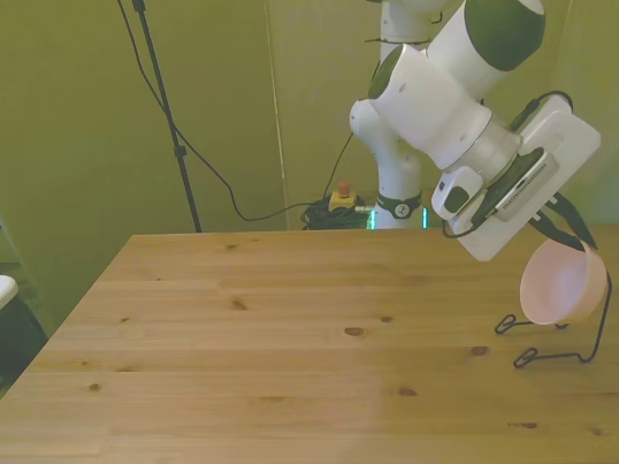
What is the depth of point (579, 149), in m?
0.53
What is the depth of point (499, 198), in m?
0.56
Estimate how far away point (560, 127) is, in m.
0.52
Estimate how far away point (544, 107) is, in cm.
52.6
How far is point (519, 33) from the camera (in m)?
0.48
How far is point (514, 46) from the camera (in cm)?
48.8
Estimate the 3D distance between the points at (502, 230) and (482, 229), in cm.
2.4
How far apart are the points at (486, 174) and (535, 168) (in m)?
0.07
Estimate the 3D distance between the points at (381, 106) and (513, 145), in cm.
15.6
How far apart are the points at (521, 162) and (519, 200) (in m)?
0.05
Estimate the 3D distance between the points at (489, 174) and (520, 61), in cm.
12.9
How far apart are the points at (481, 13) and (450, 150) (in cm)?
14.3
